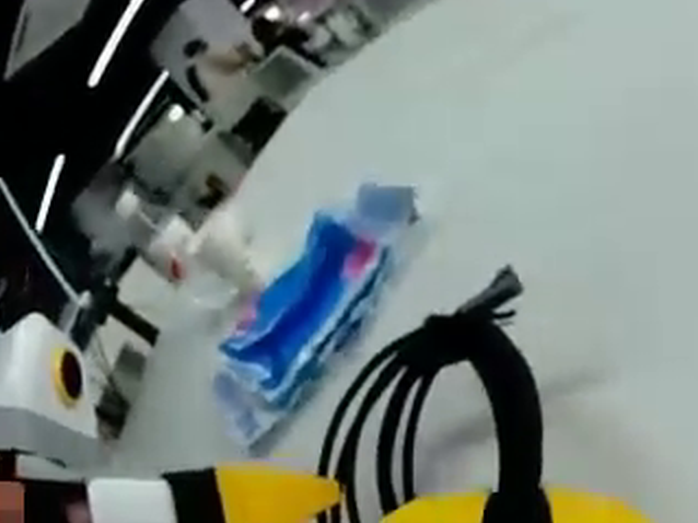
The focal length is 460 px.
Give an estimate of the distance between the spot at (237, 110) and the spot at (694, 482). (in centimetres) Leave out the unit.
342.9
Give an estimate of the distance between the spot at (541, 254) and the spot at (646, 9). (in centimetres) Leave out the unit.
27.9
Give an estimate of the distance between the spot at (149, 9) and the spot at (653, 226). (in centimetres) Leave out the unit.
556.6
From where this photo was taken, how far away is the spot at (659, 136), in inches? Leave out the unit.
8.0
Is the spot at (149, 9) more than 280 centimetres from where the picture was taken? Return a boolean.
True
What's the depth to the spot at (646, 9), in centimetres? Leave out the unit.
30.0
